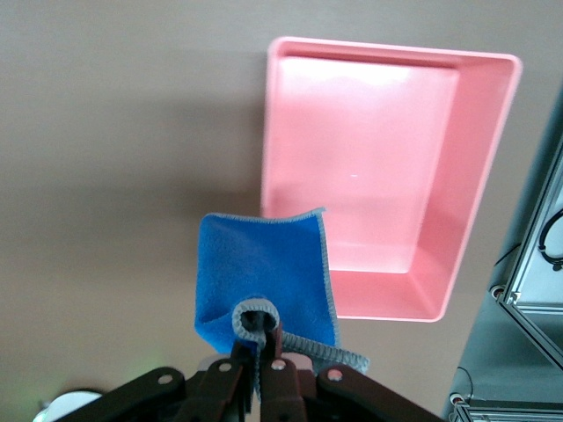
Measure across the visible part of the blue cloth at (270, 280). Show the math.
Physical size ≈ 7.7 cm
Opposite edges: (196, 284), (329, 277)
Apparent size = √((329 - 196)² + (284 - 277)²) = 133 px
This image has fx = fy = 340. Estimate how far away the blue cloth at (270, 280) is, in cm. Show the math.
Depth = focal length · physical size / apparent size = 340 · 7.7 / 133 = 19.7 cm
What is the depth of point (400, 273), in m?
0.525
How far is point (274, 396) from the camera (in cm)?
9.4
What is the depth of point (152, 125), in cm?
44.2
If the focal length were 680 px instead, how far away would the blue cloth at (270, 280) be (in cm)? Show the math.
Depth = focal length · physical size / apparent size = 680 · 7.7 / 133 = 39.4 cm
